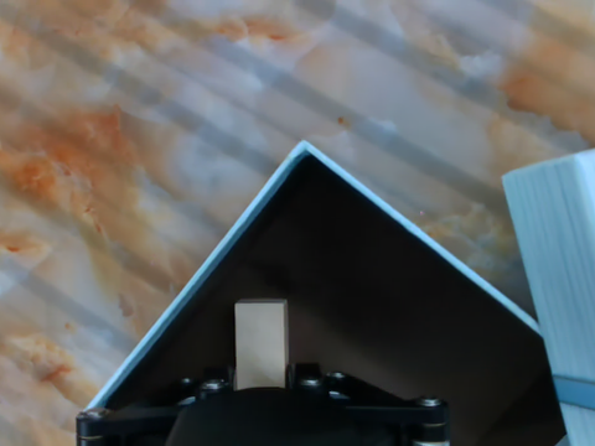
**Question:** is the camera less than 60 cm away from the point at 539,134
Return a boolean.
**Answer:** true

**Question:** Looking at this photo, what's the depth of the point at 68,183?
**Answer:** 29.4 cm

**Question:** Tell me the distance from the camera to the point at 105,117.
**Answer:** 29.0 cm

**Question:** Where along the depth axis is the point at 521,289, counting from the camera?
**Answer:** 26.4 cm

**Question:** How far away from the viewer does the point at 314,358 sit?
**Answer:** 27.6 cm

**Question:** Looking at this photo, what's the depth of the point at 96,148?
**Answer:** 29.1 cm

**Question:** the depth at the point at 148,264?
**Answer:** 28.9 cm

